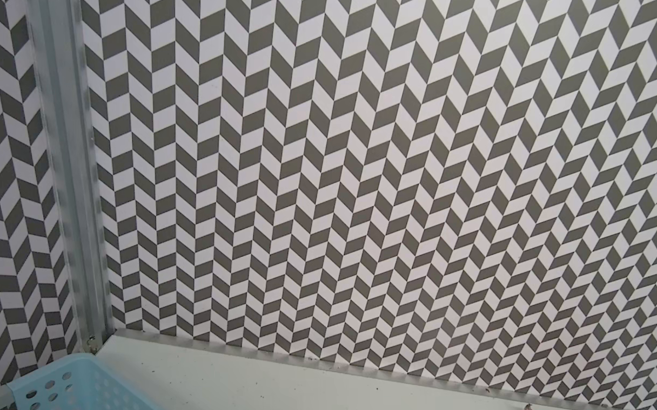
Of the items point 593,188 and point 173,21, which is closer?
point 173,21

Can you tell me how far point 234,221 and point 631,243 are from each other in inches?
21.08

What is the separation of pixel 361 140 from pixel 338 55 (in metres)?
0.09

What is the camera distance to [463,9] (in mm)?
394

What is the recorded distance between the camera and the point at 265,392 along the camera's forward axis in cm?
48.5

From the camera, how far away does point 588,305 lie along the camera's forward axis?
517 millimetres

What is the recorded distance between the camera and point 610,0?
0.39 meters

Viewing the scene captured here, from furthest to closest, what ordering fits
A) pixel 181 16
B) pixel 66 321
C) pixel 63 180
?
1. pixel 66 321
2. pixel 63 180
3. pixel 181 16

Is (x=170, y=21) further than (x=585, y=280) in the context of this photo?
No

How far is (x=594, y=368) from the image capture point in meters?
0.56

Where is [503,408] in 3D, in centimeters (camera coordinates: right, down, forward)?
(28.6, 31.2, 55.2)

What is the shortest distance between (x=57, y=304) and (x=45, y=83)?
259 millimetres

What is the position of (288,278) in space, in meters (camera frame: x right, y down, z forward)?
(-0.055, 0.102, 0.511)

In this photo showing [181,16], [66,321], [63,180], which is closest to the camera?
[181,16]

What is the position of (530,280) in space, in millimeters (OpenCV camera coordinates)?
(290, 103, 504)

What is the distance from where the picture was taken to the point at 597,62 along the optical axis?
409mm

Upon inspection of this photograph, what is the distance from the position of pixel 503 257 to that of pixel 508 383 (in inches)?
9.12

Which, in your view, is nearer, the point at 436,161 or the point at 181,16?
the point at 181,16

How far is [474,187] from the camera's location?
1.510ft

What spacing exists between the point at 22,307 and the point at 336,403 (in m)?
0.41

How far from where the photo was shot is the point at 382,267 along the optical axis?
502 millimetres

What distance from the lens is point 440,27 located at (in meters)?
0.40

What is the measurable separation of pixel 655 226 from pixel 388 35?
0.42m
